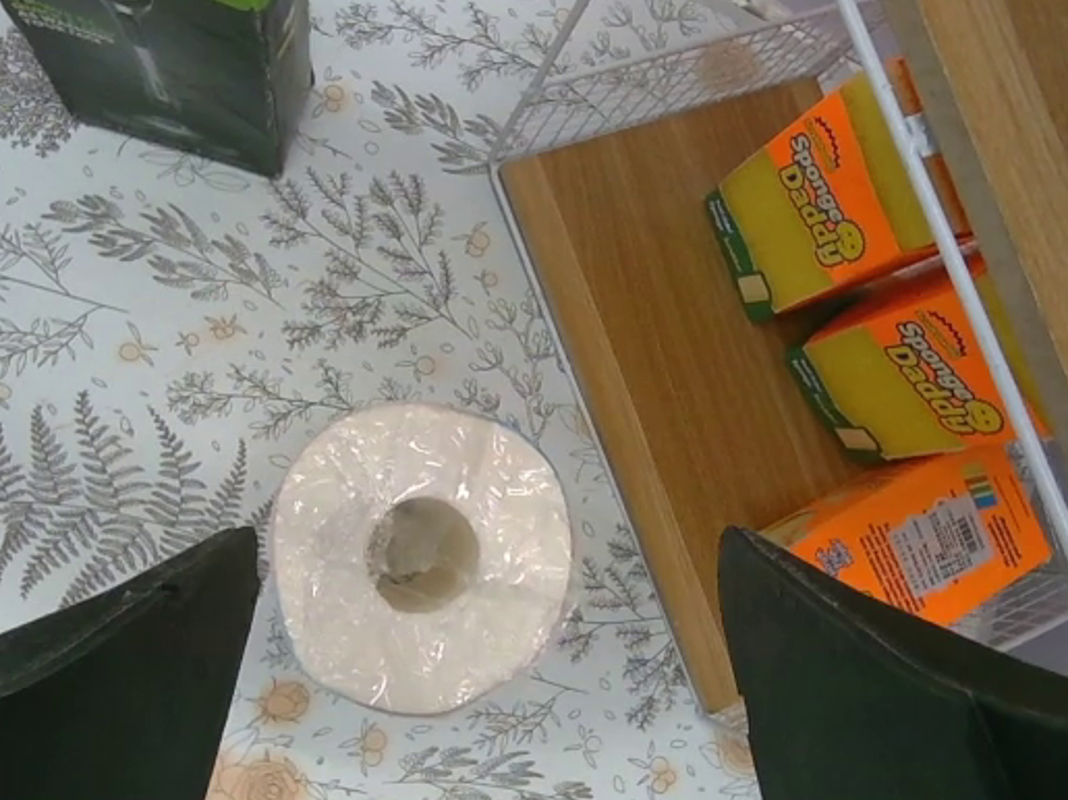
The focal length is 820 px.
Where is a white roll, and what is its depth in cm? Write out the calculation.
Pixel: (419, 539)
Opposite edges: (422, 405), (422, 711)
Span in the image = 711 - 405 = 306 px
True span ~ 10.6 cm
Depth = focal length * true span / span in the image = 820 * 10.6 / 306 = 28.4 cm
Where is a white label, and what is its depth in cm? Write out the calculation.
Pixel: (940, 544)
Opposite edges: (925, 512), (957, 575)
Span in the image = sqrt((957 - 925)**2 + (575 - 512)**2) = 71 px
True span ~ 3.3 cm
Depth = focal length * true span / span in the image = 820 * 3.3 / 71 = 38.1 cm
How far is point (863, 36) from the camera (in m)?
0.18
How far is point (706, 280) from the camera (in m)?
0.42
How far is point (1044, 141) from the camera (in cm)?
17.4
